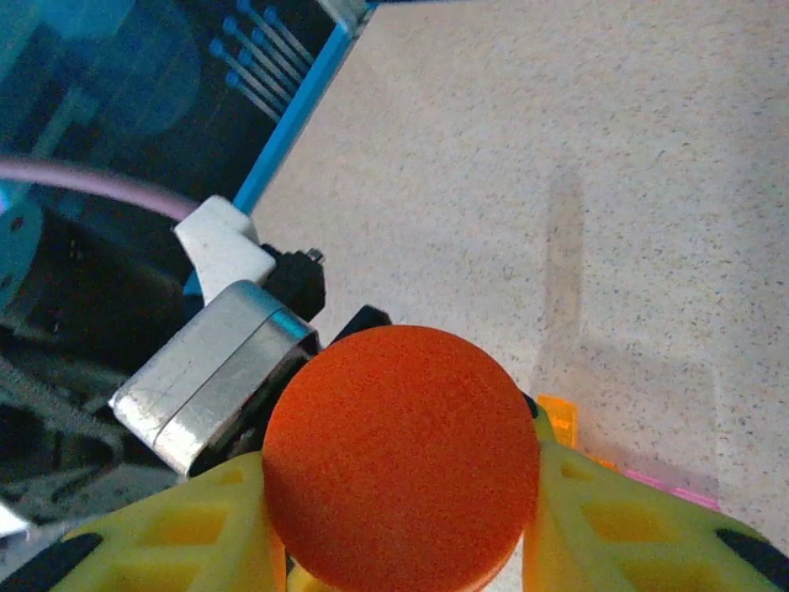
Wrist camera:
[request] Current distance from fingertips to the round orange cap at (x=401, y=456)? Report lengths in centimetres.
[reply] 2
